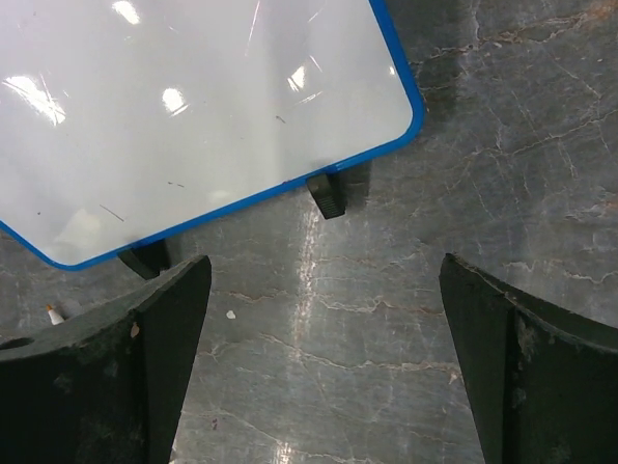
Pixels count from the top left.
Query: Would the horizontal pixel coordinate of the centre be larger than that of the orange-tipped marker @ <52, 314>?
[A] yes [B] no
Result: [A] yes
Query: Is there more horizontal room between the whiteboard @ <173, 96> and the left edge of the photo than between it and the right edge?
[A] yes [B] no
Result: [B] no
